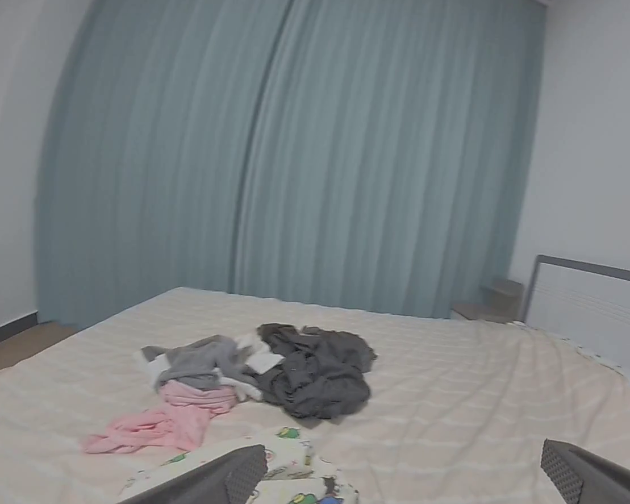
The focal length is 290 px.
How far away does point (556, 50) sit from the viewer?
4.609ft

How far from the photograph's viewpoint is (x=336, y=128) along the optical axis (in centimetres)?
169.1

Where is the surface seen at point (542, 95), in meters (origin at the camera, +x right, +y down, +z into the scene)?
(1.467, -1.184, 1.558)

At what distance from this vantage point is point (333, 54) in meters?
1.652

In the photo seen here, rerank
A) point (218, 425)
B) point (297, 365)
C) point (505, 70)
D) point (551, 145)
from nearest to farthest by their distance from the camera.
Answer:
point (218, 425) < point (297, 365) < point (551, 145) < point (505, 70)

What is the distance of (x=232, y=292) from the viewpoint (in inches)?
69.91

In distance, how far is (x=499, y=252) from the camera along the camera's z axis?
173.2cm

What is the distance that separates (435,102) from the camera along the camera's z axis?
64.09 inches

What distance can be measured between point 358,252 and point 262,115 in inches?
38.00

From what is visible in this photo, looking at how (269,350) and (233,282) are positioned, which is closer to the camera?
(269,350)

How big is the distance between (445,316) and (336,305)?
75.4cm

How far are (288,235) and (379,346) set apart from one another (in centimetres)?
95.5

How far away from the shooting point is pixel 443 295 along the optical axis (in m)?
1.799

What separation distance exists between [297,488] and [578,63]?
2325mm

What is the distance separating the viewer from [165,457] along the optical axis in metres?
0.416

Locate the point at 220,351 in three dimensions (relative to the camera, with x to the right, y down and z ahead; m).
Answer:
(-0.203, 0.198, 0.601)

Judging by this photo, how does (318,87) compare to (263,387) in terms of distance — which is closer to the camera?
(263,387)

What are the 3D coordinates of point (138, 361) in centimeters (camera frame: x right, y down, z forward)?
(-47.1, 25.7, 71.2)

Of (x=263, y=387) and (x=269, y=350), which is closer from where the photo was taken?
(x=263, y=387)

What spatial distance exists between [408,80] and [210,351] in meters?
1.780

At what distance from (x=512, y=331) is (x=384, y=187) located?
107.6 centimetres

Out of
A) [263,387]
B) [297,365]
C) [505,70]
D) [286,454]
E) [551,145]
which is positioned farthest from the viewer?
[505,70]

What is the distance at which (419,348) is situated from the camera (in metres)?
1.011
